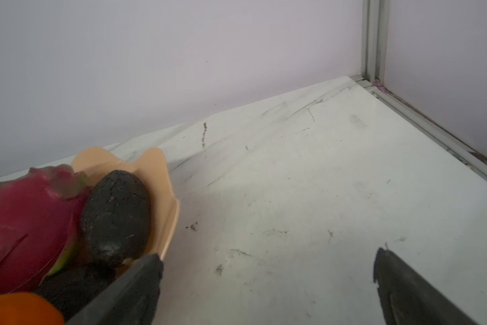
Prompt: tcp to the magenta dragon fruit along the approach axis, how far
Give it in m. Round it. Answer in a sentence.
Response: That'd be 0.06 metres.

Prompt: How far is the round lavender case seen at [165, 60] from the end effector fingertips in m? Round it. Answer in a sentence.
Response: I can't tell, because I don't see any round lavender case.

Prompt: Say how far the tool tip is from the peach-pink fruit bowl seen at [158, 168]. Give it in m. Round it. Answer in a sentence.
Response: The peach-pink fruit bowl seen at [158, 168] is 0.17 metres away.

